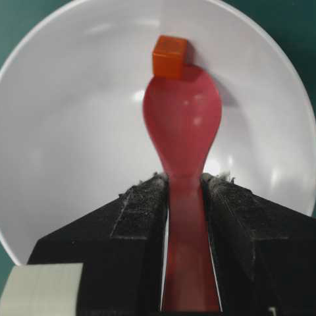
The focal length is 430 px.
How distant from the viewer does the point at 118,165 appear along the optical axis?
0.799 ft

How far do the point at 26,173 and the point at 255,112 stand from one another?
118mm

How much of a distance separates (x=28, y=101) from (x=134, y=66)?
0.190 ft

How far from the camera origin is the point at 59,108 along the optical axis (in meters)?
0.222

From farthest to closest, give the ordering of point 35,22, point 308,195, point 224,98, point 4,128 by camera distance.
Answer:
point 35,22
point 224,98
point 4,128
point 308,195

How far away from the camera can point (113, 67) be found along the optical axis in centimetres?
22.5

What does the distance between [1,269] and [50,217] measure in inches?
3.33

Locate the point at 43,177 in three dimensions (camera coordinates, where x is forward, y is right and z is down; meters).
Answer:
(0.220, -0.059, 0.010)

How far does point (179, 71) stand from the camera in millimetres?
195

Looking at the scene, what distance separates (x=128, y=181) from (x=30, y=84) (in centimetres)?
7.7

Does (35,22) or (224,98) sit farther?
(35,22)

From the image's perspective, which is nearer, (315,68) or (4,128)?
(4,128)

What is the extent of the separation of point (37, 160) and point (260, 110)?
0.115 metres

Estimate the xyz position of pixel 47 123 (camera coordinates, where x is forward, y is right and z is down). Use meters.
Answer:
(0.220, -0.057, -0.018)

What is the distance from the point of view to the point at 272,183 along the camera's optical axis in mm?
207

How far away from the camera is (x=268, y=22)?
23.9 centimetres

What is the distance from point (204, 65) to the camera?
0.211 metres

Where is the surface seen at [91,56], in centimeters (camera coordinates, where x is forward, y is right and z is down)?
(21.5, -3.3, -5.1)

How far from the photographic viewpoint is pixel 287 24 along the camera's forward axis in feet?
0.778

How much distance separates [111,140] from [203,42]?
77 mm

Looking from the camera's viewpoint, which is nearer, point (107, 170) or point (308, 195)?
point (308, 195)

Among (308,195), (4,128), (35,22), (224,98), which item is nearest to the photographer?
(308,195)

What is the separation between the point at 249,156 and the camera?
22.4cm
